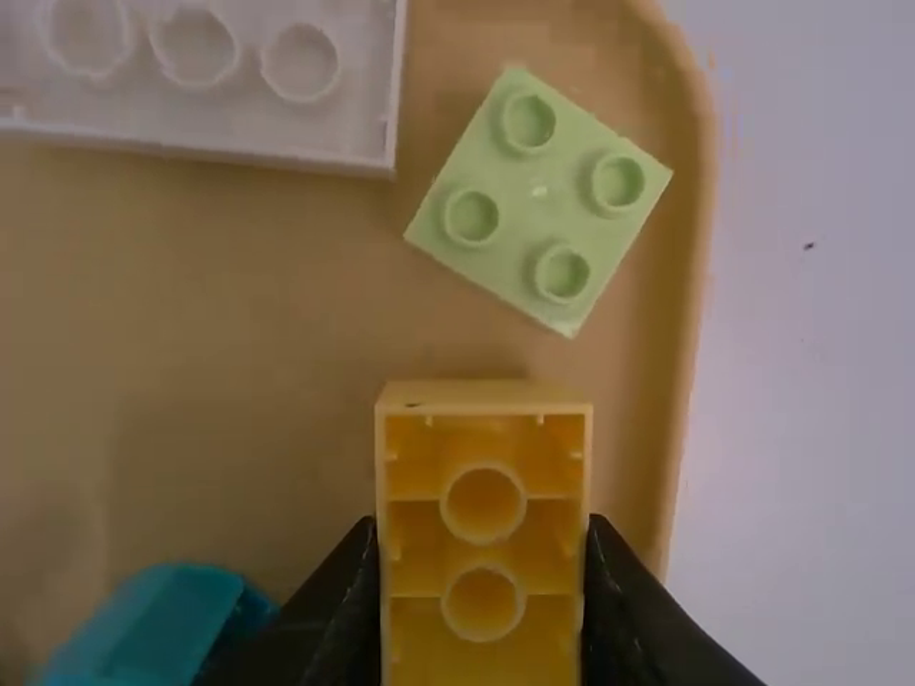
- depth of the pale green block: 8.8 centimetres.
- the pale green block width estimate: 3.1 centimetres.
